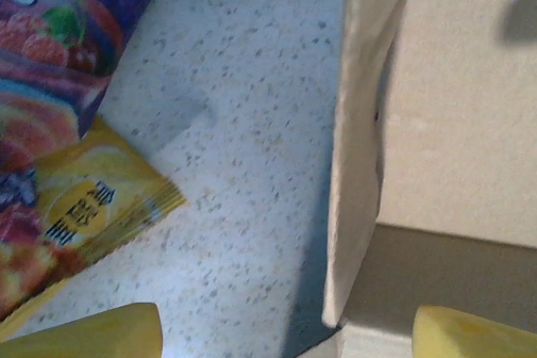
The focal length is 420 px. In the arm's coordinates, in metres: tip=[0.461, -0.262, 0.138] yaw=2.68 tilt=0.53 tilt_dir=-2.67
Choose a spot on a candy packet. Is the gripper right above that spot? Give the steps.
Candy packet: at (93, 194)
Where the gripper would land: (208, 230)
Error right in the picture ≈ -0.052 m
Error up in the picture ≈ 0.021 m
Picture right, in the arm's axes = (cos(yaw), sin(yaw)) = (cos(2.68), sin(2.68)) = (-0.895, 0.445)
Picture up, in the arm's axes = (-sin(yaw), cos(yaw)) = (-0.445, -0.895)
Move = error right × picture right + error up × picture up = -0.052 × (-0.895, 0.445) + 0.021 × (-0.445, -0.895) = (0.037, -0.042) m
Goal = tip + move = (0.461, -0.262) + (0.037, -0.042) = (0.498, -0.304) m
Distance to move = √(0.037² + (-0.042)²) = 0.056 m
Lined up (within 0.02 m)? 0.056 ≥ 0.02, so no
